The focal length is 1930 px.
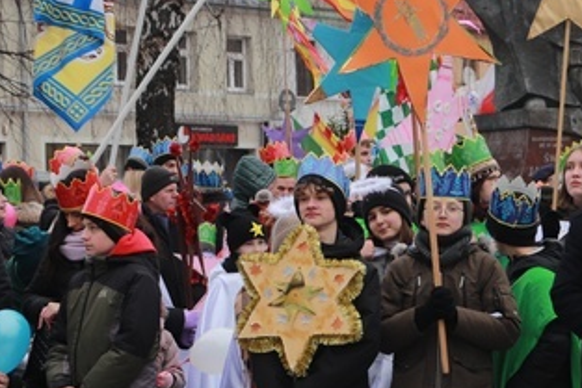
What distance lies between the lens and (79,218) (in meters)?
8.48

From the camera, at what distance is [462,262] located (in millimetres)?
7826

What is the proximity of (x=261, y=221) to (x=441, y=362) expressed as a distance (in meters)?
2.67

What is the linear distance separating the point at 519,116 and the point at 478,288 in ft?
22.4

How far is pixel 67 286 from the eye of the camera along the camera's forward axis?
8.42m

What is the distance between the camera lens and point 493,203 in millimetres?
8213

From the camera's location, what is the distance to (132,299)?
793 cm

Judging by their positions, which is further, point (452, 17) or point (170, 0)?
point (170, 0)

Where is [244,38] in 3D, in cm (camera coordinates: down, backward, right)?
(-429, -5327, -127)

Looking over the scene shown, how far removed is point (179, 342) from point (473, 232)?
1.71 m

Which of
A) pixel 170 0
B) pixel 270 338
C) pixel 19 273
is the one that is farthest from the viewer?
pixel 170 0

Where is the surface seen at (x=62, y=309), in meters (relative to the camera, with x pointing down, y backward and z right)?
(0.49, -8.21, -0.97)

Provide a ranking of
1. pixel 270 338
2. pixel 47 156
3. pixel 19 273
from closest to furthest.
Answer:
pixel 270 338 → pixel 19 273 → pixel 47 156

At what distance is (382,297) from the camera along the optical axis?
788cm

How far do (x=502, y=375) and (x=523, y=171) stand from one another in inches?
258

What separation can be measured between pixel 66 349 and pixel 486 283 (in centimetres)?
178

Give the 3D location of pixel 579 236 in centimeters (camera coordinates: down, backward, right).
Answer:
(16, -735, 110)

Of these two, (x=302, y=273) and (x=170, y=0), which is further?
(x=170, y=0)

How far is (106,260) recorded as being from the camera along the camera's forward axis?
318 inches

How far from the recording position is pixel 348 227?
807cm

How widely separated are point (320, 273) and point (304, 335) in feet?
0.82

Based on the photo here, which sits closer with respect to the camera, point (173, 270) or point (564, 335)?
point (564, 335)

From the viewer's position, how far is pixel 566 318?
7.25 m
